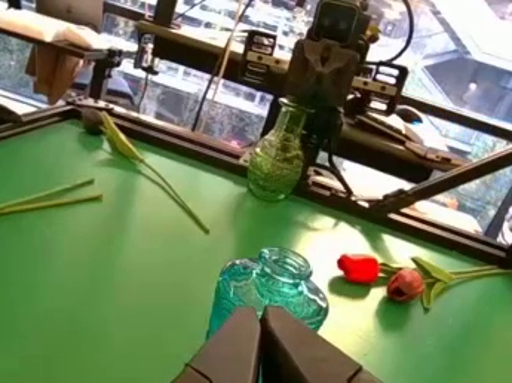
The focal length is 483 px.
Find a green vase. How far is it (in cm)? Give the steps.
Pixel: (279, 149)
Endpoints: (255, 145), (303, 156)
Span in the image = √((303 − 255)² + (156 − 145)²) = 49 px
Real span ≈ 6.8 cm
Distance from the camera = focal length × real span ÷ span in the image = 483 × 6.8 ÷ 49 = 67.0 cm
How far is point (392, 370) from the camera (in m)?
0.393
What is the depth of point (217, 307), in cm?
28.4
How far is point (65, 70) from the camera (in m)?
2.363
